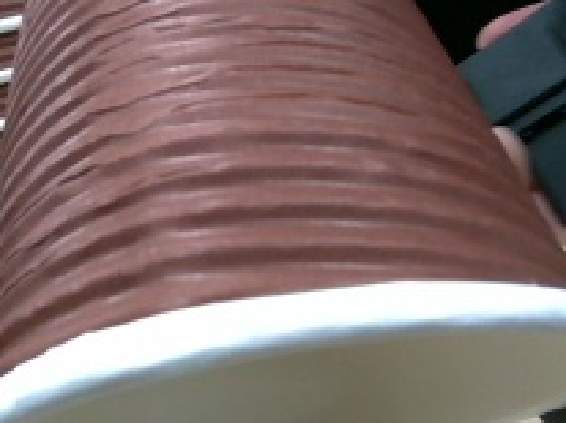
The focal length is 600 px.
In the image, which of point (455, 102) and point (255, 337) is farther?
point (455, 102)

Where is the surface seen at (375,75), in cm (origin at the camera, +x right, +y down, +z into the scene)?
(1.0, -1.4, 6.5)

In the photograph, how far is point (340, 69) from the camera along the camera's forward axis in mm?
63

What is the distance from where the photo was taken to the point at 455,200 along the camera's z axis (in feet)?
0.191

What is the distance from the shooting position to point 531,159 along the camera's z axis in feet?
0.509

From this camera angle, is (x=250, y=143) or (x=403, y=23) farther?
(x=403, y=23)

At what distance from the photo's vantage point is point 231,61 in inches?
2.40

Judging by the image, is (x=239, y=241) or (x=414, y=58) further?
(x=414, y=58)

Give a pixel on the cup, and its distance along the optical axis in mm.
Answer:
(252, 151), 54 mm

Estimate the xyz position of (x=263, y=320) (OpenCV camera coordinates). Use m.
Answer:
(-0.002, 0.008, 0.045)

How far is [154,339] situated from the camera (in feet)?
0.145

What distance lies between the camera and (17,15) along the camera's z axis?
0.574ft

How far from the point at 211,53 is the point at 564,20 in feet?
0.364

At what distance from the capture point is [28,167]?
0.062 metres

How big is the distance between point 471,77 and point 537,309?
11.1cm

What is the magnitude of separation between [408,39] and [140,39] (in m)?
0.032

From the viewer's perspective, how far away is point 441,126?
64 millimetres
